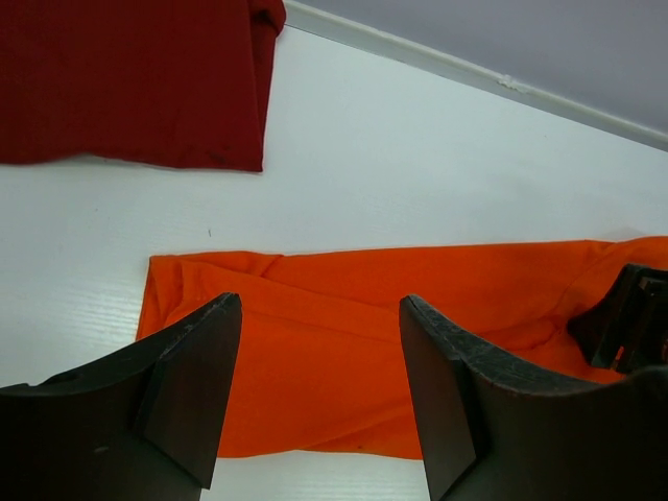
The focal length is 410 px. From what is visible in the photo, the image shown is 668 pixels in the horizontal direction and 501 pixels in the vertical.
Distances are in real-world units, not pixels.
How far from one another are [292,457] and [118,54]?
0.370 metres

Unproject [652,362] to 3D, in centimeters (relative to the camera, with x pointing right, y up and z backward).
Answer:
(26.2, -8.8, -33.5)

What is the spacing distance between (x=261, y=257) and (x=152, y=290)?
93 millimetres

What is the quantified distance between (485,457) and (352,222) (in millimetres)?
342

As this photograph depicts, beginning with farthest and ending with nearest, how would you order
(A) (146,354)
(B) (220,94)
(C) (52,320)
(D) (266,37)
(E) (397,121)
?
(E) (397,121) > (D) (266,37) > (B) (220,94) > (C) (52,320) > (A) (146,354)

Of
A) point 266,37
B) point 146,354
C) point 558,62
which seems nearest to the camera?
point 146,354

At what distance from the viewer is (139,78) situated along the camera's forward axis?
345mm

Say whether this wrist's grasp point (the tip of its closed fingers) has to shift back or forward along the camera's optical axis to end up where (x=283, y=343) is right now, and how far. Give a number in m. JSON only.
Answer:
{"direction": "forward", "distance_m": 0.197}

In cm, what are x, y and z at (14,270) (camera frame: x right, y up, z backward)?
(-25.0, -1.1, -31.3)

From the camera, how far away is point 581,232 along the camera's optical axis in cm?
48.5

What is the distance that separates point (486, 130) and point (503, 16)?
119 mm

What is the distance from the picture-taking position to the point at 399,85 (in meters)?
0.458

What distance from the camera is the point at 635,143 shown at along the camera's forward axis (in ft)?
1.808

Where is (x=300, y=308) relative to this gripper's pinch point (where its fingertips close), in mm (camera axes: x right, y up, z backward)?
(-26, -29, -208)

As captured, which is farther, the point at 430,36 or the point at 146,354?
the point at 430,36

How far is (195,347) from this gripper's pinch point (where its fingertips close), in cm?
5.7

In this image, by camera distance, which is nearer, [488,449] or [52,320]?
[488,449]

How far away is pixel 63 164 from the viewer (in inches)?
13.38

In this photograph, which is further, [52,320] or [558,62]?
[558,62]

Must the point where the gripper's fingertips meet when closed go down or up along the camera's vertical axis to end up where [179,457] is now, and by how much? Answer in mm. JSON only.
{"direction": "down", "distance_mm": 29}

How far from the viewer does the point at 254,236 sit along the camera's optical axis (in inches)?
14.66

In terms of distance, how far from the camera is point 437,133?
45.8cm

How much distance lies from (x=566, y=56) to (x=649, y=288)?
0.984 ft

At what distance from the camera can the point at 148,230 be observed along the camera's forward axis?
34.8cm

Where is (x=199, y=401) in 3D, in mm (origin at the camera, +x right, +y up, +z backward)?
(-35, -37, -104)

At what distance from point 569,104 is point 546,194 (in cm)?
14.9

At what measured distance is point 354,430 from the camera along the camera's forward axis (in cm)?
35.2
